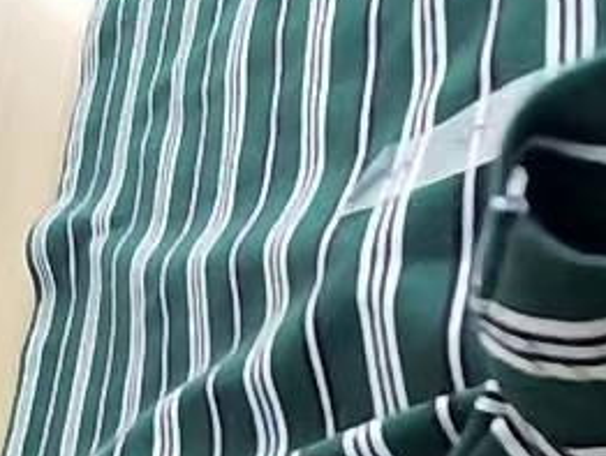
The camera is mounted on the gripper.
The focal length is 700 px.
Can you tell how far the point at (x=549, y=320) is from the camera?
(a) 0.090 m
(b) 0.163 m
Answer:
(a) 0.090 m
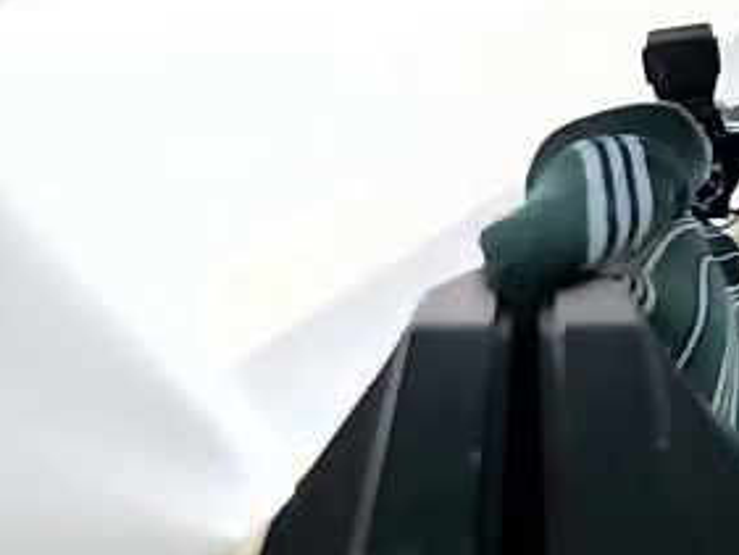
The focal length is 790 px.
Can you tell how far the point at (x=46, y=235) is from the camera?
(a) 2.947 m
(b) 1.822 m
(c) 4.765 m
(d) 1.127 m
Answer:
(d) 1.127 m
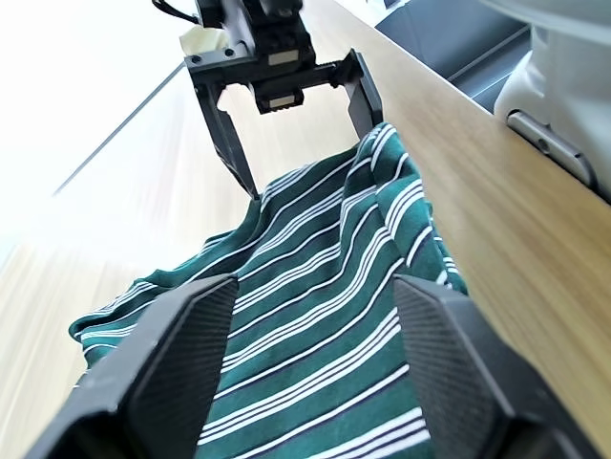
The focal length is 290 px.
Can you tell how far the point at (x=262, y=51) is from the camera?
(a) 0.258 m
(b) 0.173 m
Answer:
(b) 0.173 m
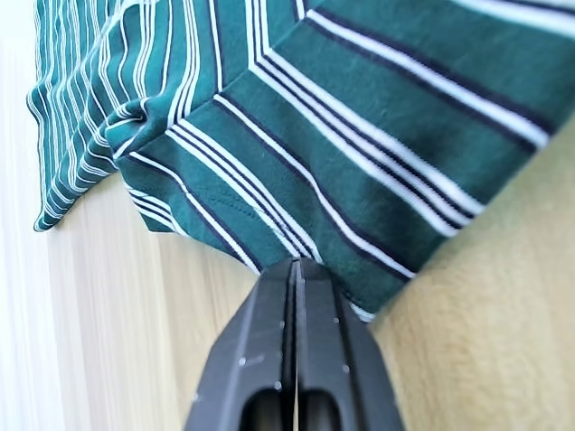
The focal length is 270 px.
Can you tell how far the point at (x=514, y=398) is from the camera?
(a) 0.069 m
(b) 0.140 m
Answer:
(a) 0.069 m
